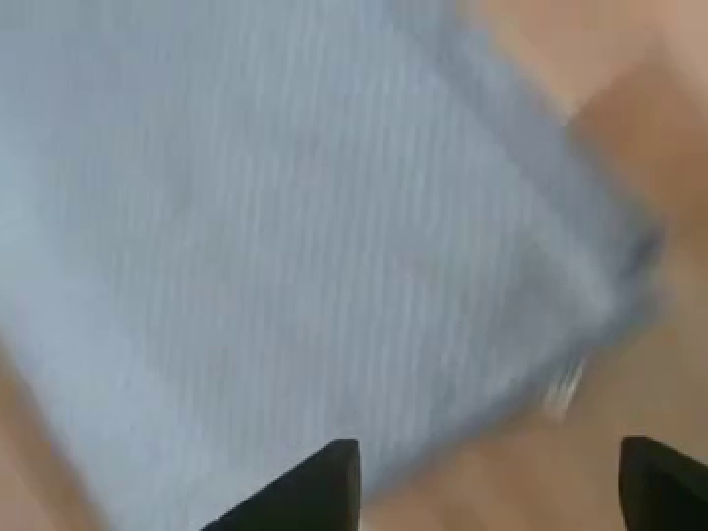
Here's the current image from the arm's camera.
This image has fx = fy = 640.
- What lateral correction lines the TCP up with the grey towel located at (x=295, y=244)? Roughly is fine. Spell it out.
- Six centimetres to the left.
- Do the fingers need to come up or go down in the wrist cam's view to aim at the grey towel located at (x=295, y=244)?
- Up.
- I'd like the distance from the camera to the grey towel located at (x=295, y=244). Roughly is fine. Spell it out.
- Twenty-two centimetres.
